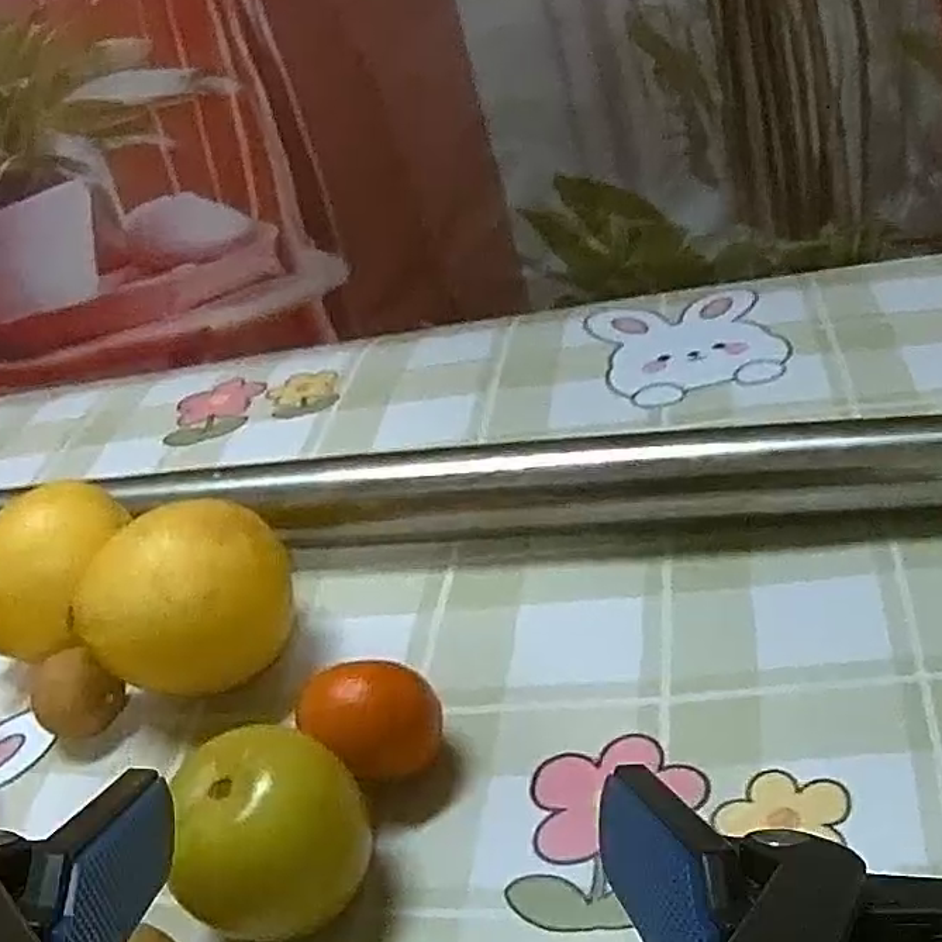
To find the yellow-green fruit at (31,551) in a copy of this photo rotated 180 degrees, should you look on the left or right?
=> Right.
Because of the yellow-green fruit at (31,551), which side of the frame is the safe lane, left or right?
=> Right.
